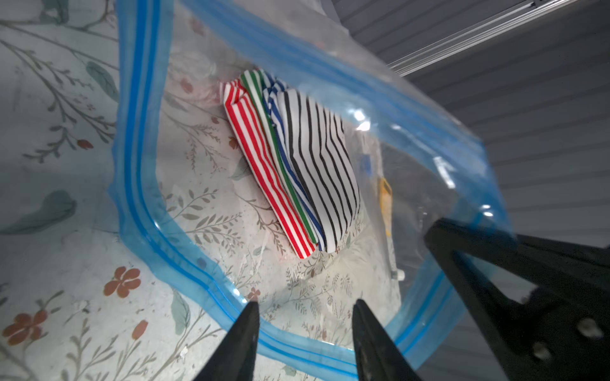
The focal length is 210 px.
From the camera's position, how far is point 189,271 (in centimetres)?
15.8

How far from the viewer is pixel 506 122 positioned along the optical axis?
1.805 feet

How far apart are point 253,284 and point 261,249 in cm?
3.1

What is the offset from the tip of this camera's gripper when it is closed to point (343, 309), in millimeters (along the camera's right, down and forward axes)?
(62, 126, 245)

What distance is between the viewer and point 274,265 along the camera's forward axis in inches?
9.02

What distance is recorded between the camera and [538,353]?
0.298 ft

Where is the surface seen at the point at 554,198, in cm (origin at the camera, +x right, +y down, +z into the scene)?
(57.7, 1.8, 49.2)

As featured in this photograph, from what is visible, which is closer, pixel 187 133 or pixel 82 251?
pixel 82 251

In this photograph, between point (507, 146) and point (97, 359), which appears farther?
point (507, 146)

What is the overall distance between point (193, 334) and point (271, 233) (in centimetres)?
10.5

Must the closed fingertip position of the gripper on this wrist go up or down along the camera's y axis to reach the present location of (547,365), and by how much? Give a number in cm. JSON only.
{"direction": "down", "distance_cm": 1.8}

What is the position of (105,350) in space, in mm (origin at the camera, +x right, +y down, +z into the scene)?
(-108, 82, 116)

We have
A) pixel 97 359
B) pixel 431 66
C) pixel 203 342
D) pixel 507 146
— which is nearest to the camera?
pixel 97 359

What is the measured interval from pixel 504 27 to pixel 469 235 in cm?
76.3

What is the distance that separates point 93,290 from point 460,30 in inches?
34.23

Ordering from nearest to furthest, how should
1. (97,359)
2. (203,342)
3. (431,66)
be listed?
(97,359), (203,342), (431,66)

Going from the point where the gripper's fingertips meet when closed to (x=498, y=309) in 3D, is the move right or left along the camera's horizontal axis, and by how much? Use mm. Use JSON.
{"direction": "right", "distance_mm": 99}

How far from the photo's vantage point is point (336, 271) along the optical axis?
0.338m

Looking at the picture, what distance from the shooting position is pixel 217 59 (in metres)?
0.204

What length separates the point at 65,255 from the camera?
0.109 meters

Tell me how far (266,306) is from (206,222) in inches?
3.99

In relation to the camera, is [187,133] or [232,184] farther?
[232,184]

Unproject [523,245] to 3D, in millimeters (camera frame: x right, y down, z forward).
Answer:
(95, 22, 93)

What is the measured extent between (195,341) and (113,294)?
65 millimetres

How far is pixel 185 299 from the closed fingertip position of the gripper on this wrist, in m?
0.106

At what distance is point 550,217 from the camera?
1.619 ft

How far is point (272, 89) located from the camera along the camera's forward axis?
0.195 m
